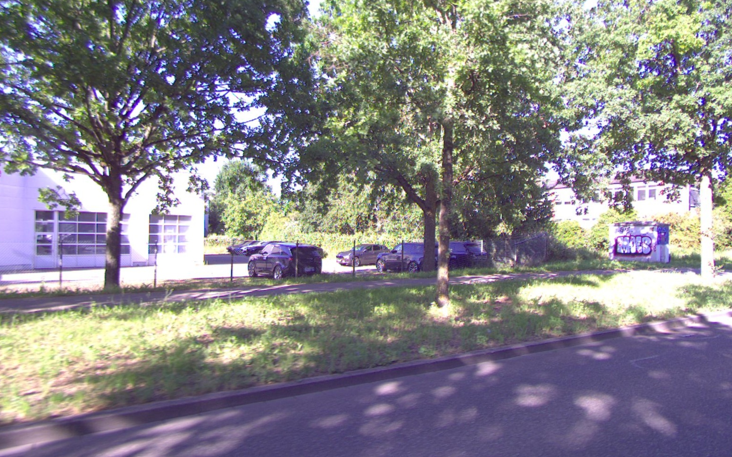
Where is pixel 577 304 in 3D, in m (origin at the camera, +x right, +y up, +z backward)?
(3.85, -1.33, -8.65)

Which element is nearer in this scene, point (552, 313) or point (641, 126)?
point (552, 313)

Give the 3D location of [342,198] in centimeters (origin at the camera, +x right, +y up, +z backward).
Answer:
(-241, 294, -4727)

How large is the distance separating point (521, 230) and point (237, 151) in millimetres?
22013

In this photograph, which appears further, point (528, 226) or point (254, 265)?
point (528, 226)

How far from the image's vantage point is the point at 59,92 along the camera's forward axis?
825cm

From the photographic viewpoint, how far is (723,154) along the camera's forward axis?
59.0 feet

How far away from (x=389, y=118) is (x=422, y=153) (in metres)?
7.92

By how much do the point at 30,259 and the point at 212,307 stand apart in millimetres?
25566

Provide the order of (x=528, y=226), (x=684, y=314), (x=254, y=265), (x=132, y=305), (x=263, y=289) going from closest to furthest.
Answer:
(x=132, y=305)
(x=684, y=314)
(x=263, y=289)
(x=254, y=265)
(x=528, y=226)

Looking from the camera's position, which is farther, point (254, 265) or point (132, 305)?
point (254, 265)

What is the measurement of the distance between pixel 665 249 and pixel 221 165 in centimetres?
5958

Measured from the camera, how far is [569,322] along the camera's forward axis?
25.7 ft

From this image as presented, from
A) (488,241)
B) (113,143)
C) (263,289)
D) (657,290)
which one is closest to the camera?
(263,289)

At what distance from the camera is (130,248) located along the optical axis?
1189 inches

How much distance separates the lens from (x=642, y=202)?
51691 mm

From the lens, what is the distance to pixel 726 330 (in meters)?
8.10

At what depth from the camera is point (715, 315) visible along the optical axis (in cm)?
965

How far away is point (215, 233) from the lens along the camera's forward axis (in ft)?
196

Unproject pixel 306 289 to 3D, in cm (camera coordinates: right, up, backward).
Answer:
(-151, -147, -1157)

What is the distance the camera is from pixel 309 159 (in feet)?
46.8

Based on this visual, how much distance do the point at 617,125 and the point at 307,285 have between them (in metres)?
12.3

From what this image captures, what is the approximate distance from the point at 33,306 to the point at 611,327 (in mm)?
10291
